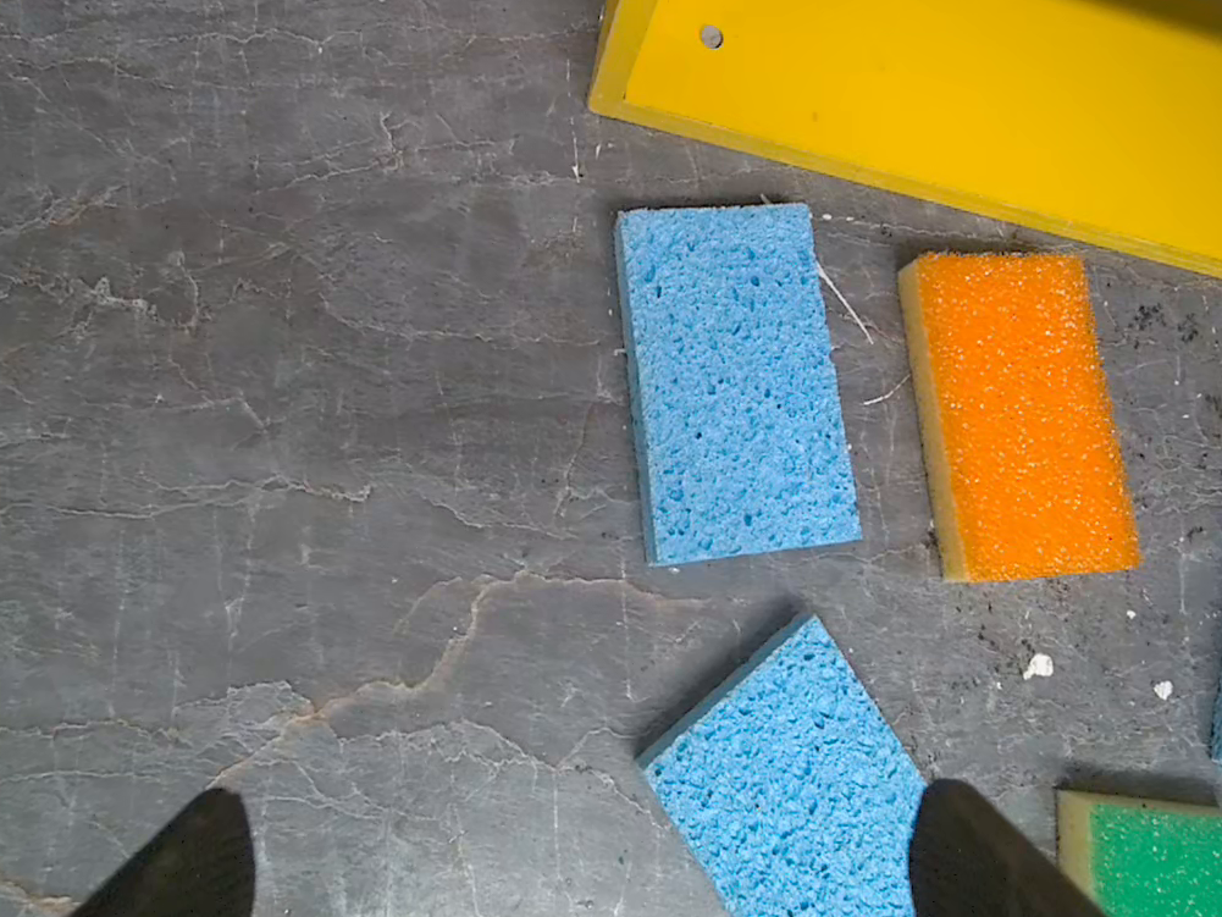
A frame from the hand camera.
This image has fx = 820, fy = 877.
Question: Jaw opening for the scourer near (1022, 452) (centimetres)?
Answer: 7.4 centimeters

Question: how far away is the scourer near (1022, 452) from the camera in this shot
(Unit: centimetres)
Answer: 30.0 centimeters

